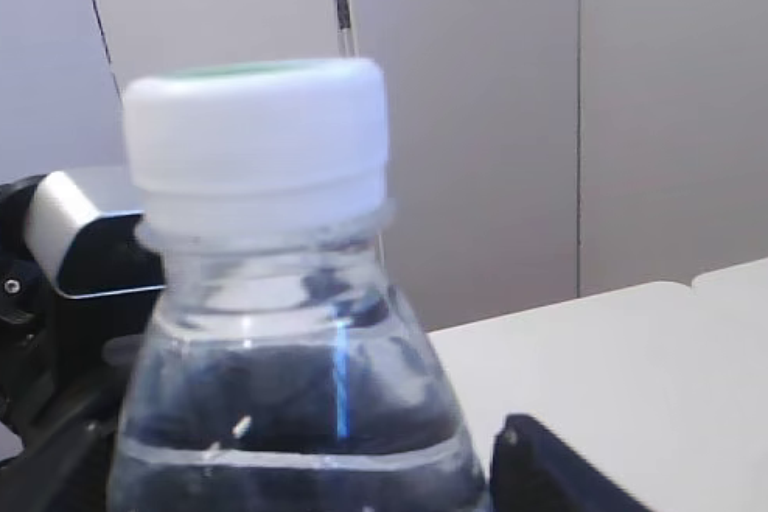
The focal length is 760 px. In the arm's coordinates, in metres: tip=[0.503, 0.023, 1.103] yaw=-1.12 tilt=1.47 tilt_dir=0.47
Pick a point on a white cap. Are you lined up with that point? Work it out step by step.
White cap: pixel (257, 126)
Going straight down, the gripper lands at: (295, 440)
Offset right in the image ≈ 0.002 m
Offset up in the image ≈ -0.001 m
Image right, in the arm's axes = (cos(yaw), sin(yaw)) = (cos(-1.12), sin(-1.12)) = (0.436, -0.900)
Image up, in the arm's axes = (-sin(yaw), cos(yaw)) = (0.900, 0.436)
Move = offset right × image right + offset up × image up = 0.002 × (0.436, -0.900) + (-0.001) × (0.900, 0.436) = (0.000, -0.002) m
New position = tip + move = (0.503, 0.023) + (0.000, -0.002) = (0.503, 0.021) m
Distance to move = √(0.000² + (-0.002)²) = 0.002 m
Lined up (within 0.02 m)? 0.002 < 0.02, so yes
